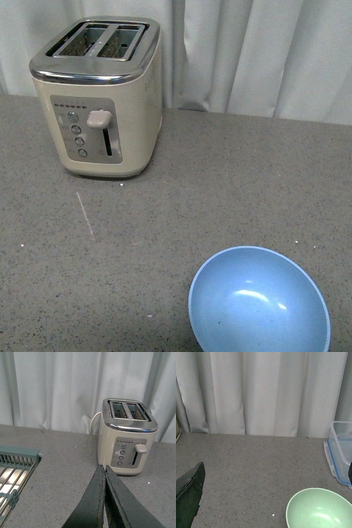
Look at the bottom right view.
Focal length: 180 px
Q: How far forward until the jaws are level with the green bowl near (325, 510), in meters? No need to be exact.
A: 0.15 m more.
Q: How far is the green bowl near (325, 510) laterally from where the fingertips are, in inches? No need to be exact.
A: Something like 5 in to the right.
